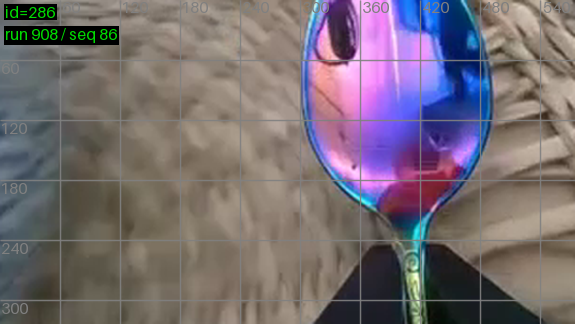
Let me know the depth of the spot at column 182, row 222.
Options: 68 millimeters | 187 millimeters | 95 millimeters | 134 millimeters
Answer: 134 millimeters
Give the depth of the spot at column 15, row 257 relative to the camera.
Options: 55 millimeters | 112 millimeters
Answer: 112 millimeters
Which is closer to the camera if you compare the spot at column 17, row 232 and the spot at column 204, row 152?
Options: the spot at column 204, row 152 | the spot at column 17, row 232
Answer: the spot at column 17, row 232
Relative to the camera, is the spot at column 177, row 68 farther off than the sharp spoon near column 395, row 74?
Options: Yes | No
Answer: Yes
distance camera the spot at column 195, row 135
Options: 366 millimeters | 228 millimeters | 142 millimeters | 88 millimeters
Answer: 142 millimeters
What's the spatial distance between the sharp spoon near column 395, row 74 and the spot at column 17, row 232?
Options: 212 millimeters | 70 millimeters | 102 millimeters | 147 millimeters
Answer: 70 millimeters
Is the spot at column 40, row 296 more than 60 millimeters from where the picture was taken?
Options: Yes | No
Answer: Yes
